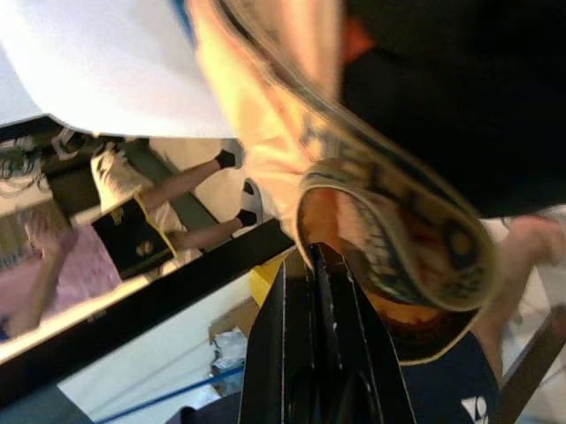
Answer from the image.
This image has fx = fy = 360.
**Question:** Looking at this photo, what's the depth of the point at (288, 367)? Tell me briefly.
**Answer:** Maybe 3 inches.

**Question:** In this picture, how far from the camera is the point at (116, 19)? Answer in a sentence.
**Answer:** The point at (116, 19) sits about 12 inches away.

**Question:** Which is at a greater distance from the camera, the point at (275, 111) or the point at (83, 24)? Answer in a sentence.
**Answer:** The point at (83, 24) is further.

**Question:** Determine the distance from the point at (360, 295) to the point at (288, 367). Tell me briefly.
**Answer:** ~1 inch

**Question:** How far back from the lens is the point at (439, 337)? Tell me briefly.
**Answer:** Somewhere near 4 inches.

